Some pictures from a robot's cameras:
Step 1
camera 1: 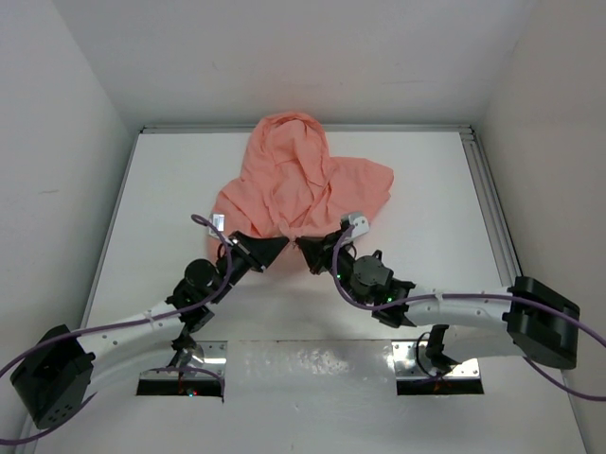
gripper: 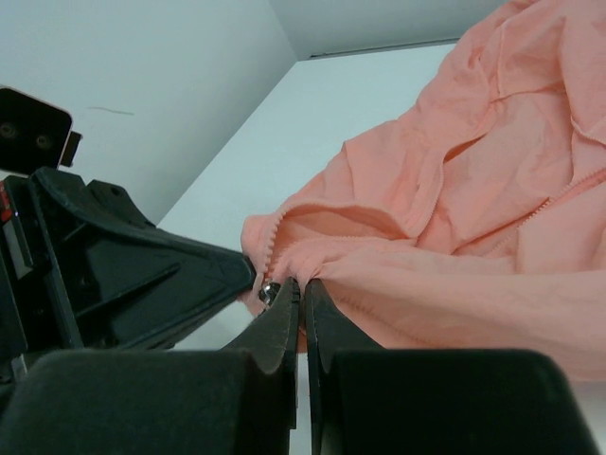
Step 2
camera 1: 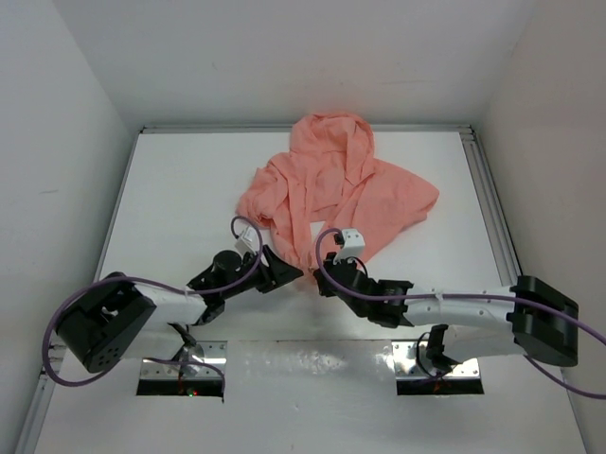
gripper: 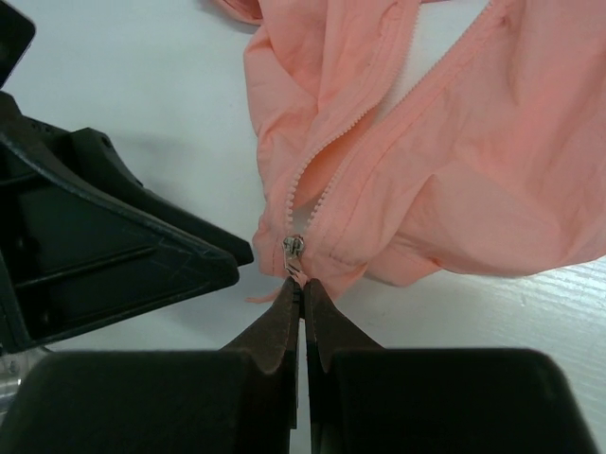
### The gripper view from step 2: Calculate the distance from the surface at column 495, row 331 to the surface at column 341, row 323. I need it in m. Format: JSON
{"value_m": 0.152}

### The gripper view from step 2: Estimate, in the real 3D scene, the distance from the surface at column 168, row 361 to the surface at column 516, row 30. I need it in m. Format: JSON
{"value_m": 0.278}

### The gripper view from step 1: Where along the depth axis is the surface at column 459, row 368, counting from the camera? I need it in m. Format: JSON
{"value_m": 0.033}

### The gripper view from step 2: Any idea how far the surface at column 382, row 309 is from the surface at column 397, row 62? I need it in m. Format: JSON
{"value_m": 0.165}

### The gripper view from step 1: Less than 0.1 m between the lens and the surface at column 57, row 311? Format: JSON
{"value": false}

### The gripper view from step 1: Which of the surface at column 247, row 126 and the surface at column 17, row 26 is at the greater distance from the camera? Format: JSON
{"value": "surface at column 247, row 126"}

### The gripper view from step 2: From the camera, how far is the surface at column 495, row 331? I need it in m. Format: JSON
{"value_m": 0.208}

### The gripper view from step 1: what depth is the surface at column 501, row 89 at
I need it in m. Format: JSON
{"value_m": 0.455}

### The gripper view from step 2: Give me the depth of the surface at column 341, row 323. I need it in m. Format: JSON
{"value_m": 0.096}

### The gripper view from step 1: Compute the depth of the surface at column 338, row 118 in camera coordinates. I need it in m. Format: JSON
{"value_m": 0.600}

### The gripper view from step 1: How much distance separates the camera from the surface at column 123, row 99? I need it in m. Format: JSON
{"value_m": 0.657}

